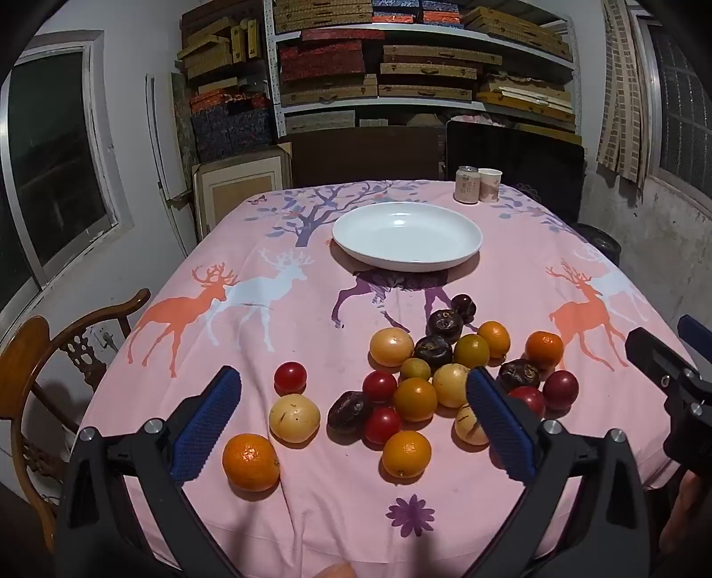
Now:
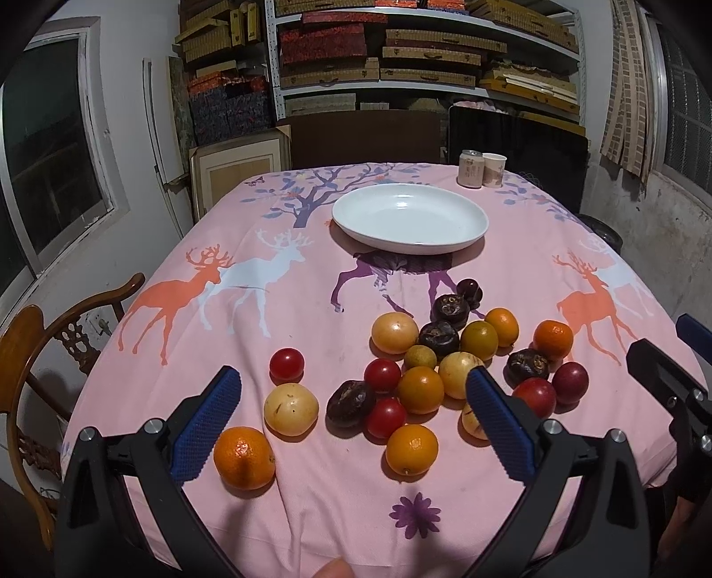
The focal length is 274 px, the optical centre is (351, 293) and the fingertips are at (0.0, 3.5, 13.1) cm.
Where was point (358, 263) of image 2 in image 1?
[358, 281]
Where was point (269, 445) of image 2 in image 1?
[274, 450]
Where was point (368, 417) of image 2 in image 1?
[366, 424]
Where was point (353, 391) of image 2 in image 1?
[352, 400]
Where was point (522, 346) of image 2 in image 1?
[513, 356]
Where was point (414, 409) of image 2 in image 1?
[409, 417]
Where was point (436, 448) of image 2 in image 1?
[430, 452]
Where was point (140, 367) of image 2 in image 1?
[149, 379]
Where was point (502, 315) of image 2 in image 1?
[493, 328]
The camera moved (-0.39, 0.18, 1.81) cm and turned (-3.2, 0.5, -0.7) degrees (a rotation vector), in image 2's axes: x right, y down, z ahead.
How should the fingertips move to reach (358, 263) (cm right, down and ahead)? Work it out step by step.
Match in image 1: (358, 281)
Lens distortion: small
With the camera's turn undone = (358, 281) rotated by (3.2, -0.5, 0.7) degrees = (356, 266)
Shift in y = 266 − 263 = 3 px, too small to triangulate
Depth ≈ 36.8 cm
Right of the camera = (x − centre x) × depth ÷ focal length = (358 − 351) × 36.8 ÷ 274 = 0.9 cm
Down from the camera = (y − centre y) × depth ÷ focal length = (263 − 293) × 36.8 ÷ 274 = -4.0 cm
Offset = (right, down, depth) − fingertips = (0.9, -4.0, 36.8) − (0.0, 3.5, 13.1) = (0.9, -7.5, 23.7) cm
Would closing now pinch that exact spot? no
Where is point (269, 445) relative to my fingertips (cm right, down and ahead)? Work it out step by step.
Match in image 1: (274, 450)
Lens distortion: too large to triangulate
Depth ≈ 16.2 cm
Right of the camera ≈ -5.7 cm
Down from the camera ≈ 10.6 cm
Offset = (right, down, depth) − fingertips = (-5.7, 10.6, 16.2) − (0.0, 3.5, 13.1) = (-5.7, 7.1, 3.1) cm
Would closing now pinch that exact spot? no
